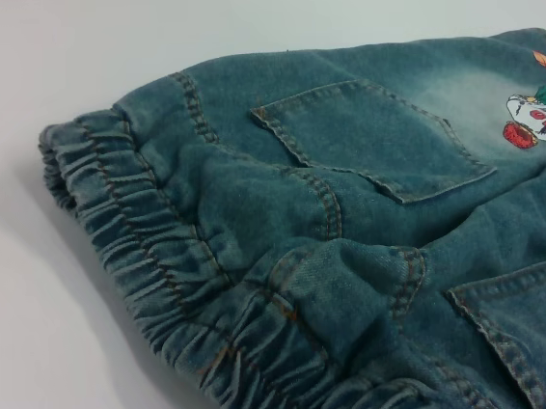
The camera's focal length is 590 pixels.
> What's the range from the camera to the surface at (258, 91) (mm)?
about 356 millimetres
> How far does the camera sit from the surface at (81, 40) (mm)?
about 365 millimetres
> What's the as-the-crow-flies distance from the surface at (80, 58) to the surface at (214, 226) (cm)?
about 15.6 centimetres
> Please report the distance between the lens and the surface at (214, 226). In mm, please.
about 267 millimetres
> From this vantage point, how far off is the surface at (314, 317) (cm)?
about 22.8 centimetres
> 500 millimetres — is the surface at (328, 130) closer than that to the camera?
yes
